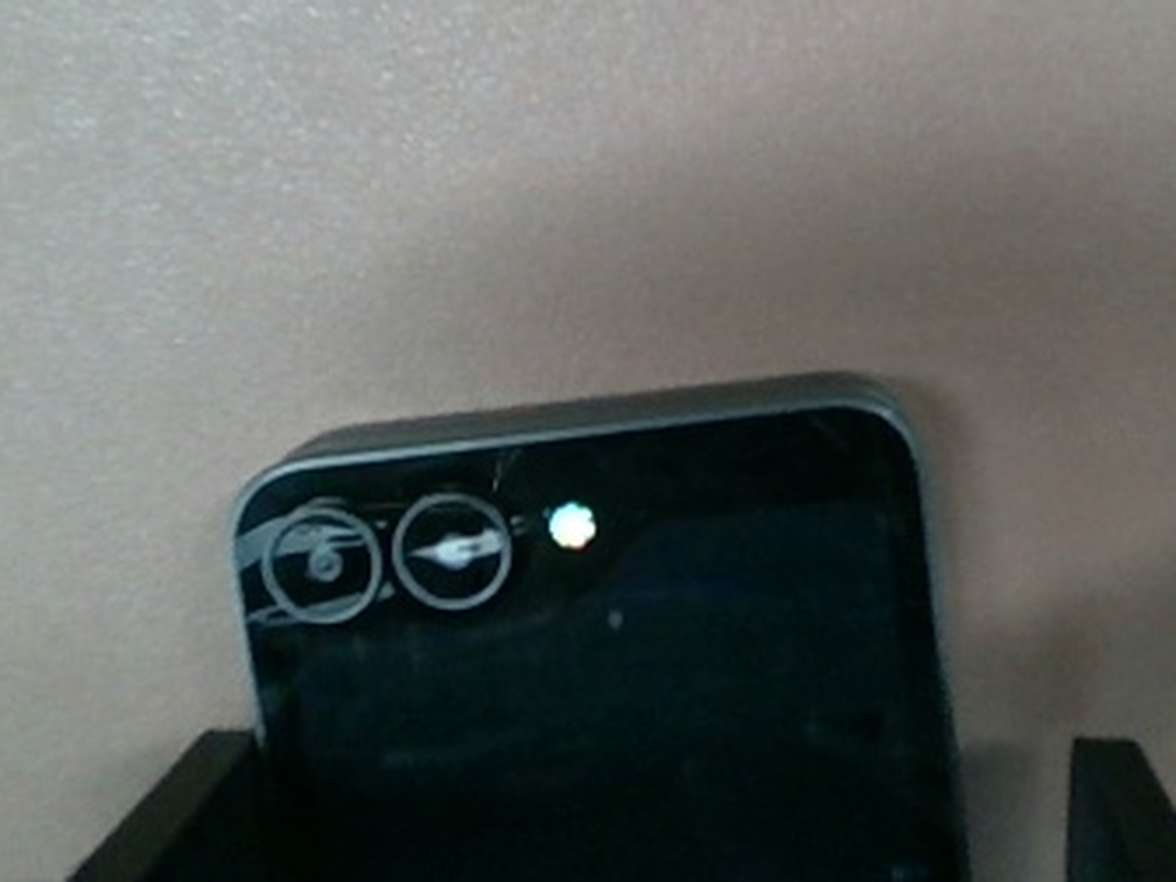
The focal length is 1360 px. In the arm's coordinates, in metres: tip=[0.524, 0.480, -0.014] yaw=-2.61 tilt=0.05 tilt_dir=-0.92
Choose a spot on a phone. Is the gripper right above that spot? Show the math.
Phone: pixel (610, 754)
Going straight down, the gripper lands at: (682, 771)
Error right in the picture ≈ -0.006 m
Error up in the picture ≈ 0.013 m
Picture right, in the arm's axes = (cos(yaw), sin(yaw)) = (cos(-2.61), sin(-2.61)) = (-0.862, -0.507)
Picture up, in the arm's axes = (-sin(yaw), cos(yaw)) = (0.507, -0.862)
Move = error right × picture right + error up × picture up = -0.006 × (-0.862, -0.507) + 0.013 × (0.507, -0.862) = (0.012, -0.008) m
New position = tip + move = (0.524, 0.480) + (0.012, -0.008) = (0.536, 0.472) m
Length of the move = √(0.012² + (-0.008)²) = 0.014 m
Lined up (within 0.02 m)? 0.014 < 0.02, so yes
